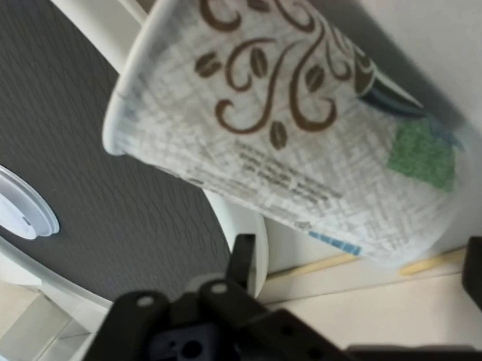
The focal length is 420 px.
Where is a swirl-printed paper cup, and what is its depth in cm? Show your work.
Position in the image: (256, 107)
Opposite edges: (134, 46), (460, 183)
Size in the image = √((460 - 134)² + (183 - 46)²) = 354 px
Real size ≈ 11.3 cm
Distance from the camera = focal length · real size / size in the image = 420 · 11.3 / 354 = 13.4 cm
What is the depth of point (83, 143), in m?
0.27
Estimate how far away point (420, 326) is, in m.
0.28
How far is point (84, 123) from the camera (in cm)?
25.4
